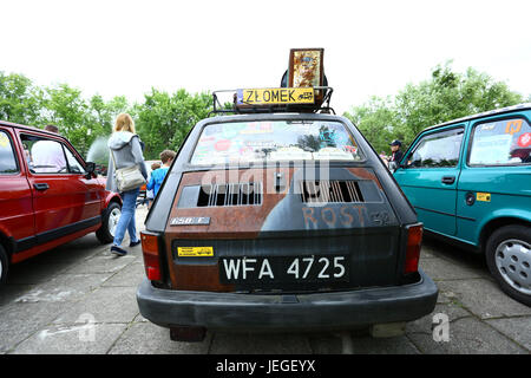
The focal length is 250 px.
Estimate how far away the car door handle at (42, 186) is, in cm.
289.6
